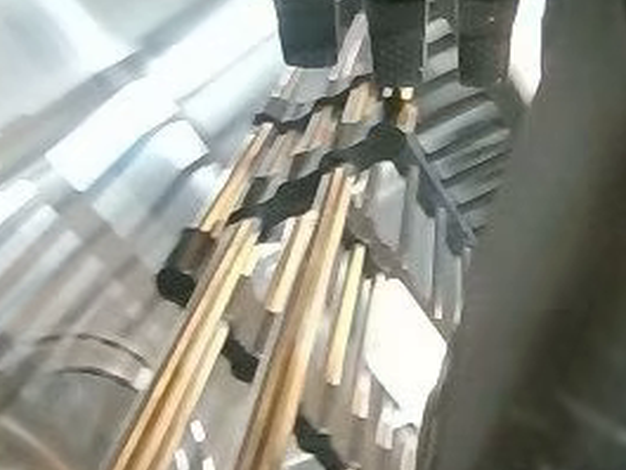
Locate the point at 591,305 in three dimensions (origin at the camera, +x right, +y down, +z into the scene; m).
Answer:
(0.026, 0.007, 0.064)

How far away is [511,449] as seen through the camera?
0.079 metres

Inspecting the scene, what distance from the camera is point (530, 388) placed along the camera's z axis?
74 millimetres

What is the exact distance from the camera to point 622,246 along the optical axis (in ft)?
0.194

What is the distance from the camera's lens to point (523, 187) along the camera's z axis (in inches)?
2.76

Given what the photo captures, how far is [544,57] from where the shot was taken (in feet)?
0.222

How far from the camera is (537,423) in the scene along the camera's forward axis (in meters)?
0.075

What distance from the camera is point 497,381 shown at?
7.8cm

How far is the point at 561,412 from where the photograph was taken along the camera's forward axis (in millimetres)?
72

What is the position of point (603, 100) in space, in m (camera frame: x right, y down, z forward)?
(0.025, -0.011, 0.057)

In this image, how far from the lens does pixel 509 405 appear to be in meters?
0.077
